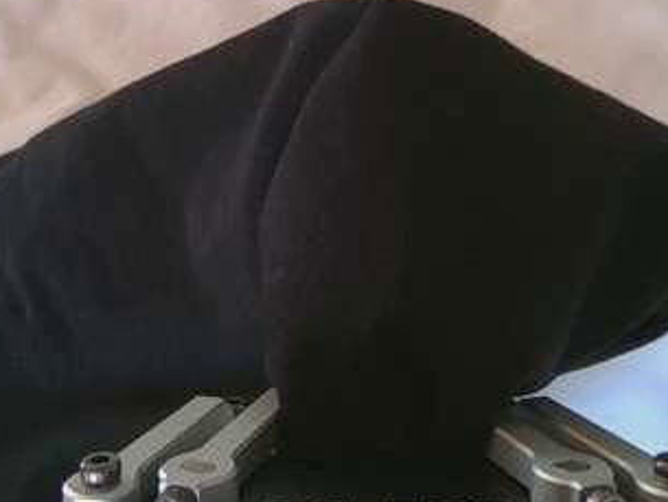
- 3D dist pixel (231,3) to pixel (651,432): 0.343 metres
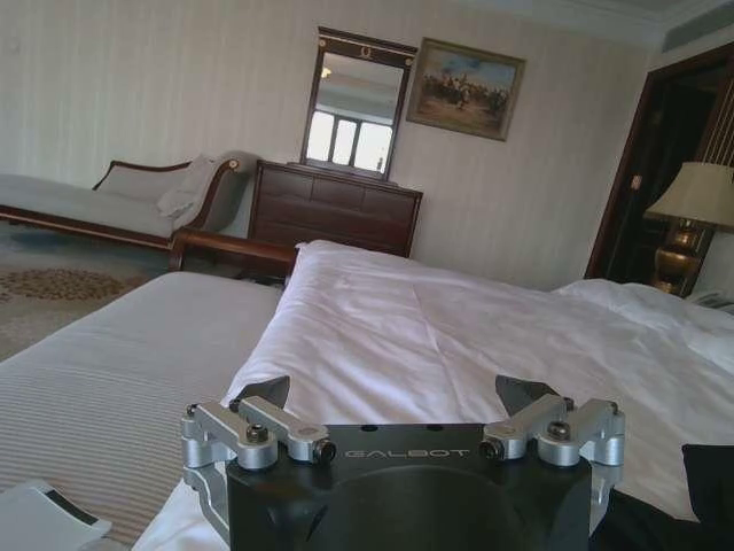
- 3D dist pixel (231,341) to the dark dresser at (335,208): 2.120 metres
